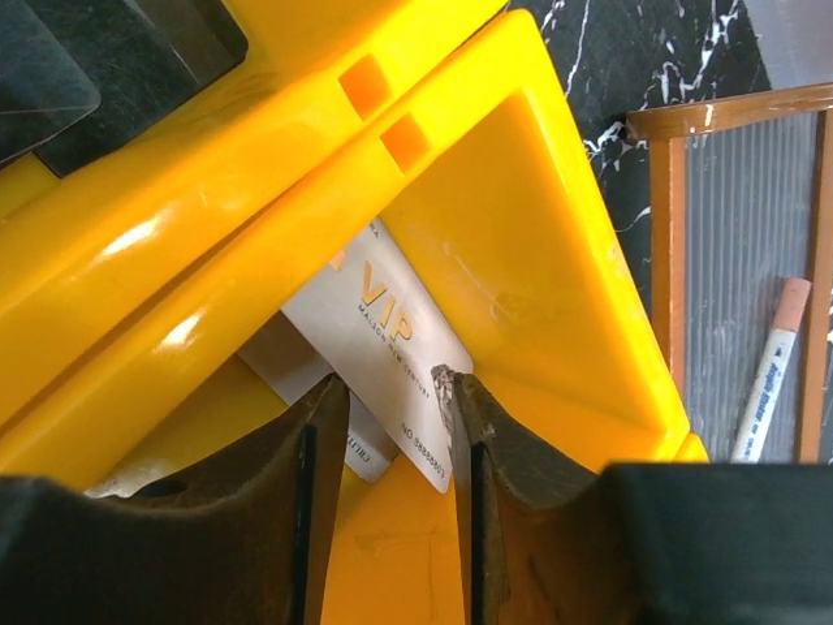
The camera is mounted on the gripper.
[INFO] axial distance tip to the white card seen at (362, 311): 1.9 cm
